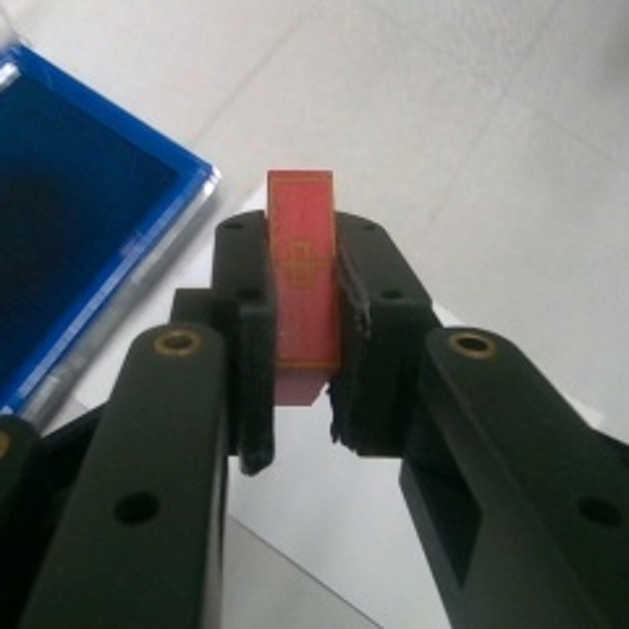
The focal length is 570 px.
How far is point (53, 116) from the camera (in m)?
0.190
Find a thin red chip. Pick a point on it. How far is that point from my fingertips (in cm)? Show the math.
Where the fingertips would meet: pixel (279, 290), depth ≈ 10.8 cm
Thin red chip: pixel (302, 200), depth ≈ 10.6 cm
Forward = object depth - fingertip depth = 10.6 - 10.8 = -0.2 cm
Right of the fingertips ≈ 0.4 cm
Down from the fingertips ≈ -1.7 cm
Total distance = sqrt(forward^2 + right^2 + down^2) = sqrt((-0.2)^2 + 0.4^2 + (-1.7)^2) = 1.8 cm
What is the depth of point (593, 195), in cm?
24.1
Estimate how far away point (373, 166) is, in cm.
22.4
